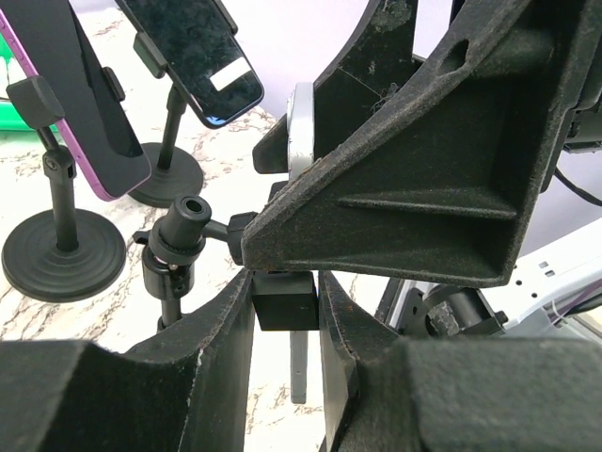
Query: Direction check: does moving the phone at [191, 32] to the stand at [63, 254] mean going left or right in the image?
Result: left
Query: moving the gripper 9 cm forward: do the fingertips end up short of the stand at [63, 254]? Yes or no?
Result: yes
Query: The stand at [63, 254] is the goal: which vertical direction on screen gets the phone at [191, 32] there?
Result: down
